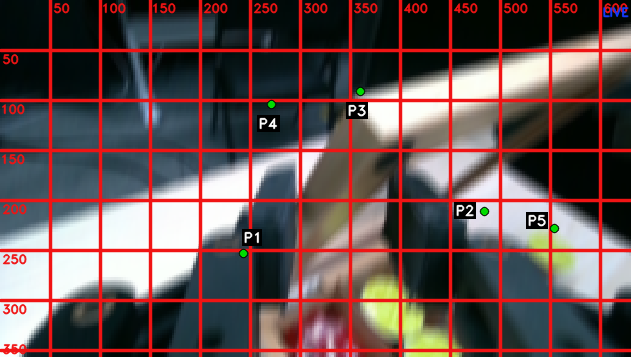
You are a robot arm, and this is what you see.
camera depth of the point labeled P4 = 116 cm.
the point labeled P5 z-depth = 46 cm.
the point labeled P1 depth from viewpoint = 7 cm.
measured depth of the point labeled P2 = 47 cm.
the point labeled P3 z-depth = 169 cm.
